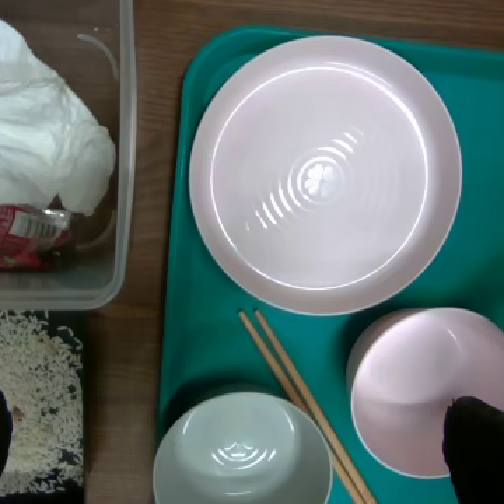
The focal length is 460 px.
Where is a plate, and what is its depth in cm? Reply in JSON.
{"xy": [326, 174], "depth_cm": 32.3}
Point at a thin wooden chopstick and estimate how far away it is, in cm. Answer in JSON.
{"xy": [289, 387], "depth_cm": 34.0}
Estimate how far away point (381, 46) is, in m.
0.31
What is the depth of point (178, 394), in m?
0.34
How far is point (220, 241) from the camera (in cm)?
31.6
